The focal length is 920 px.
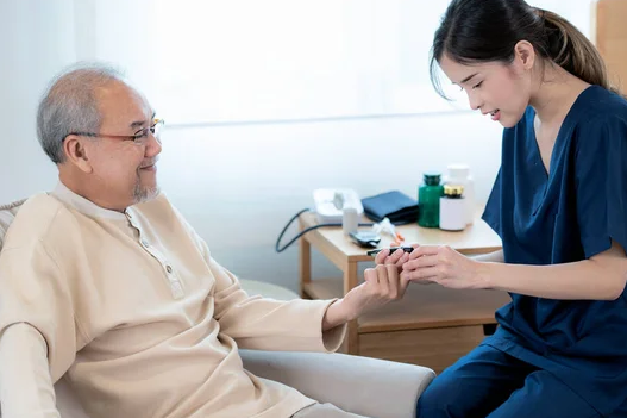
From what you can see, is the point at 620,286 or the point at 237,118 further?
the point at 237,118

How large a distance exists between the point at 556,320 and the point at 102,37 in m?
1.65

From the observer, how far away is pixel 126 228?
1.67 metres

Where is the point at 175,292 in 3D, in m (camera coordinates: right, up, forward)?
(-0.25, -0.15, 1.68)

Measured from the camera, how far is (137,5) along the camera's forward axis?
2734 millimetres

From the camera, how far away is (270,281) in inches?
122

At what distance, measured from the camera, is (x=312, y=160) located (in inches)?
120

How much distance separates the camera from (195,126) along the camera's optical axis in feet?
9.52

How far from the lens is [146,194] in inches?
65.9

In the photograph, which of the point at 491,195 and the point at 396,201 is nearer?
the point at 491,195

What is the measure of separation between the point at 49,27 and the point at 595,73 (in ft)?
5.49

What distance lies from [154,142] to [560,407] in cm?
86

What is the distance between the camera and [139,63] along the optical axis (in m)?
2.78

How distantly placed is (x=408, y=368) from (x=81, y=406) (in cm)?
63

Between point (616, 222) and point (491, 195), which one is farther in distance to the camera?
point (491, 195)

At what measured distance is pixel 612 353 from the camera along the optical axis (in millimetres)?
1619

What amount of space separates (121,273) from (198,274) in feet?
0.68

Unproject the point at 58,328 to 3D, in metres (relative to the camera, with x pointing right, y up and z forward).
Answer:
(-0.41, -0.19, 1.47)

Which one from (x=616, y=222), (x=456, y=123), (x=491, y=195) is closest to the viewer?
(x=616, y=222)

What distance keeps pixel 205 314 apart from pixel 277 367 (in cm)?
19

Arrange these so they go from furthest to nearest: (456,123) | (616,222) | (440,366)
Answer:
(456,123) > (440,366) > (616,222)

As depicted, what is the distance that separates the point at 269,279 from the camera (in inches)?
122

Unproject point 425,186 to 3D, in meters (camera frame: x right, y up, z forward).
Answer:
(0.33, 0.07, 2.67)
